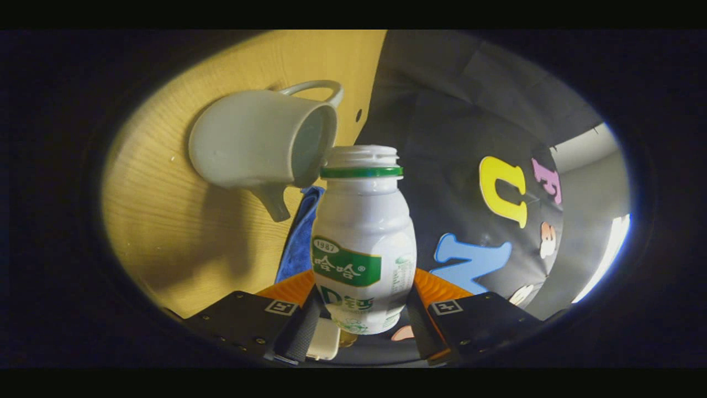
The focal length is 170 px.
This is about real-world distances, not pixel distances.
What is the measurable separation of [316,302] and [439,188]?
1.724 feet

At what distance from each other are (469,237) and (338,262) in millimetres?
588

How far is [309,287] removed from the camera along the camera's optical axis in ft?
0.337

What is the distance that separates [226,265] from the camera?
0.113 m

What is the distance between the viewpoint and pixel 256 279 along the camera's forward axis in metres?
0.171

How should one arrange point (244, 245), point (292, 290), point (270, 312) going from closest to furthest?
1. point (270, 312)
2. point (292, 290)
3. point (244, 245)

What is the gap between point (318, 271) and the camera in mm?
91

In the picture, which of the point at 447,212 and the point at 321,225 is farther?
the point at 447,212

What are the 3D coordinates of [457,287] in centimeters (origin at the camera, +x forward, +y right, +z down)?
(8.9, 7.4, 6.1)

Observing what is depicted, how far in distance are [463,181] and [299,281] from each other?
0.583 m

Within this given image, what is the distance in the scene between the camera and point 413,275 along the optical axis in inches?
3.85

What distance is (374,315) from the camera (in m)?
0.093

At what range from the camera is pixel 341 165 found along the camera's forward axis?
78 mm

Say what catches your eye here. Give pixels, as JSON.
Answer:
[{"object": "white plastic water bottle", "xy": [362, 249]}, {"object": "open white ceramic teapot", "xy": [259, 143]}]

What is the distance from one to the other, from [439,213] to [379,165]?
1.638 feet

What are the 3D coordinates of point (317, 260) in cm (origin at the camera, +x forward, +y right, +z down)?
(8.9, -2.1, 3.0)

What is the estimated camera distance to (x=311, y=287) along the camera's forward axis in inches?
4.06

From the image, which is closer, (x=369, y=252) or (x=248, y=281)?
(x=369, y=252)
